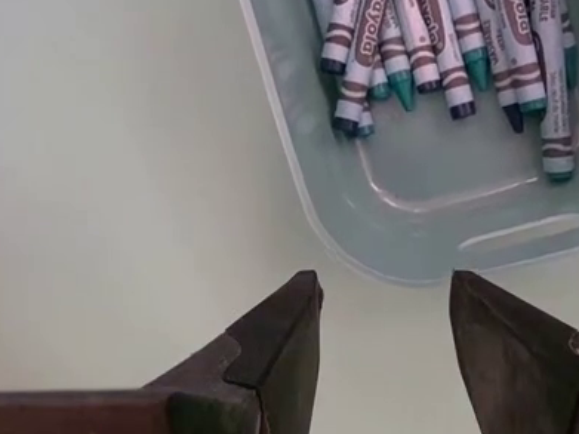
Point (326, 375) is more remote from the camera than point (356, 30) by 1.2 in.
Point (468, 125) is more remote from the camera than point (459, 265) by 1.6 in.
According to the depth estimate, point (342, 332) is 7.0 in from the camera.
